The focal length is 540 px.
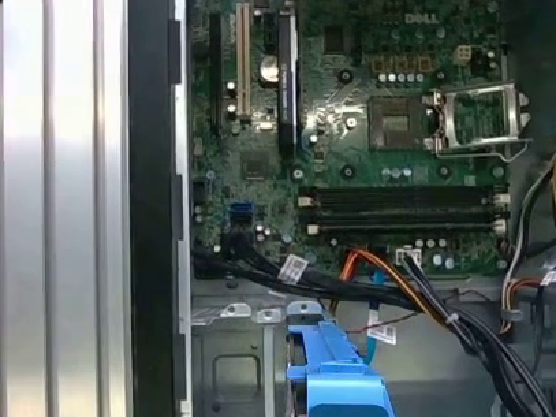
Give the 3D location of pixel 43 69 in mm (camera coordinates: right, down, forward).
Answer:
(-188, -111, 451)

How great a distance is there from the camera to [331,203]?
1.345 feet

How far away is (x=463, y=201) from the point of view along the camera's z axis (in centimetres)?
41.1

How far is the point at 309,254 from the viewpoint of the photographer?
16.06 inches

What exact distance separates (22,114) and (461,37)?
35.3cm

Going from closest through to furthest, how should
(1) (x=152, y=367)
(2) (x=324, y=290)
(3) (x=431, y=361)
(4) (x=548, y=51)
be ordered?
(1) (x=152, y=367)
(2) (x=324, y=290)
(4) (x=548, y=51)
(3) (x=431, y=361)

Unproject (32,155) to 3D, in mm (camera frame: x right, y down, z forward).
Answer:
(-195, -42, 441)

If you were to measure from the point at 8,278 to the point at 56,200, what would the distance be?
72 mm

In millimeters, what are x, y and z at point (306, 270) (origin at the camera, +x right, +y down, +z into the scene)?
(18, 39, 343)

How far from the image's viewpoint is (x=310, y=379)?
4.74 inches

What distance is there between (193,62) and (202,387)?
0.252m

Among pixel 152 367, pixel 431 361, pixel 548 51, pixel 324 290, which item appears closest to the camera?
pixel 152 367

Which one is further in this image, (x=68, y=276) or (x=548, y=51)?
(x=68, y=276)

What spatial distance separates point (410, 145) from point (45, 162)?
0.288m

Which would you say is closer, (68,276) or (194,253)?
(194,253)

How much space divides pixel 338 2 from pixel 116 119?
7.81 inches

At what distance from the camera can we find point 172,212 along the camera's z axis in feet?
0.858

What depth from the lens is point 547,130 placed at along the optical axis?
1.226ft

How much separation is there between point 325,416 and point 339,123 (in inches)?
13.18

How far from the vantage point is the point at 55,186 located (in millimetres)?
438

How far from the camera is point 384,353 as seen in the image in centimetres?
42.3

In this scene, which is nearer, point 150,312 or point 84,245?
point 150,312

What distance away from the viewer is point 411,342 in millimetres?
424
